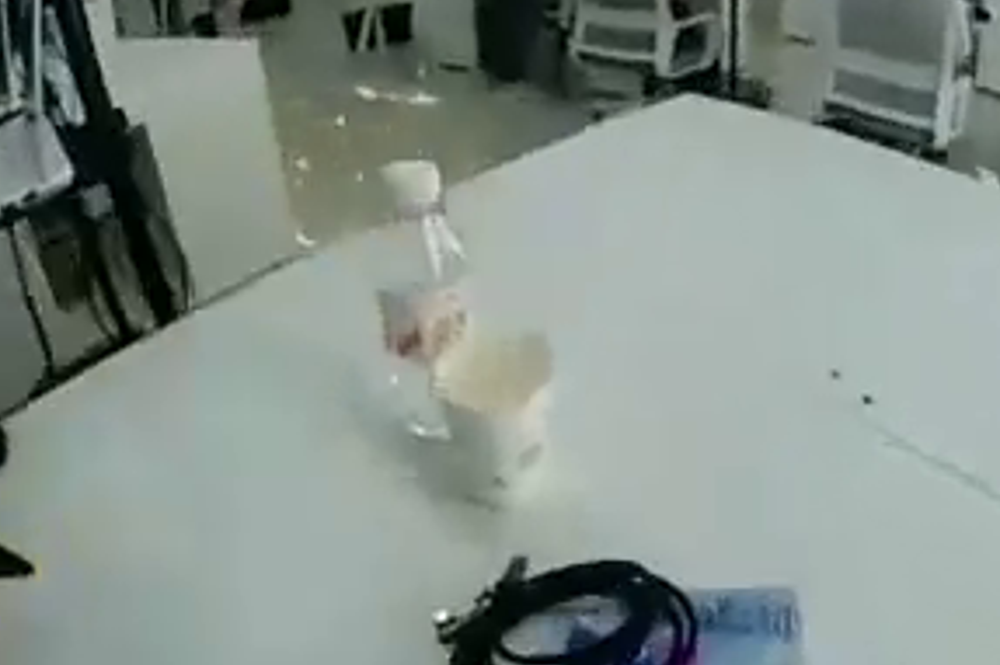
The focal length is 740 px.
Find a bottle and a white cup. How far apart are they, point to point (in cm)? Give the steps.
Bottle: at (423, 255), depth ≈ 40.9 cm
White cup: at (493, 377), depth ≈ 40.0 cm
Difference in the image plane ≈ 7.9 cm
Depth difference = 40.9 − 40.0 = 0.9 cm
Distance = √(difference in the image plane² + depth difference²) = √(7.9² + 0.9²) = 8.0 cm
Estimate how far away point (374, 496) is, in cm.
45.3
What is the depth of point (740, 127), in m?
0.919
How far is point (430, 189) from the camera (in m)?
0.394
